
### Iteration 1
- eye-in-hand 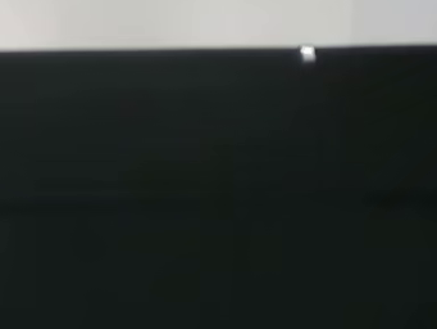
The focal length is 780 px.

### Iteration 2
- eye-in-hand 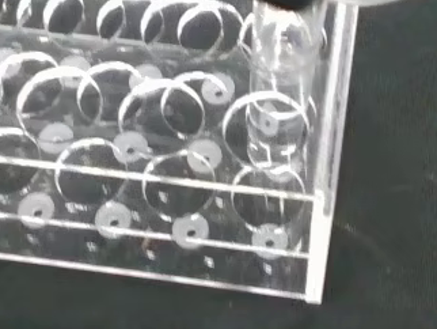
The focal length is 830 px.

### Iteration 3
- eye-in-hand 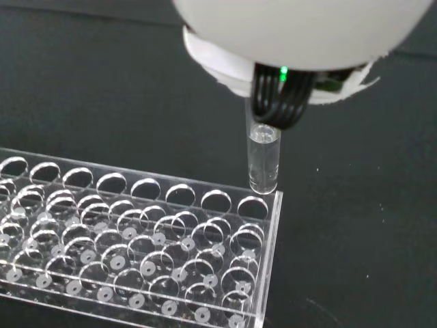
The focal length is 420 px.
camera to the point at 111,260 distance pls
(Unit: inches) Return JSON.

{"result_in": 12.3}

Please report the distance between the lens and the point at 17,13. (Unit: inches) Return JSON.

{"result_in": 20.5}

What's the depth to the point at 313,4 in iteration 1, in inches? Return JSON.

{"result_in": 96.7}

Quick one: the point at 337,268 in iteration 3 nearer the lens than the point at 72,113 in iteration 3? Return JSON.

{"result": true}

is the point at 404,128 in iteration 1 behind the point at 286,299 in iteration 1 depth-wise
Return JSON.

{"result": true}

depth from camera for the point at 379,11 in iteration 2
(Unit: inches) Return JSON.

{"result_in": 11.2}

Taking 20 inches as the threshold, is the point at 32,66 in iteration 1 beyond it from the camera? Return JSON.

{"result": true}

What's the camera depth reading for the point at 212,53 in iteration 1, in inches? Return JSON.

{"result_in": 44.0}

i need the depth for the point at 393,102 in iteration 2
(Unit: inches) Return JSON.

{"result_in": 10.5}

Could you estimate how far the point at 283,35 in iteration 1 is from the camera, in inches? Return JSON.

{"result_in": 90.4}

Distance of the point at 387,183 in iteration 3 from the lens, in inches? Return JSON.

{"result_in": 14.1}

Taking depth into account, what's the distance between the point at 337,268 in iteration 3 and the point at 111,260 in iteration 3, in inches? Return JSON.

{"result_in": 6.6}

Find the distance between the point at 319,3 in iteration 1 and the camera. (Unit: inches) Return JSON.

{"result_in": 97.1}

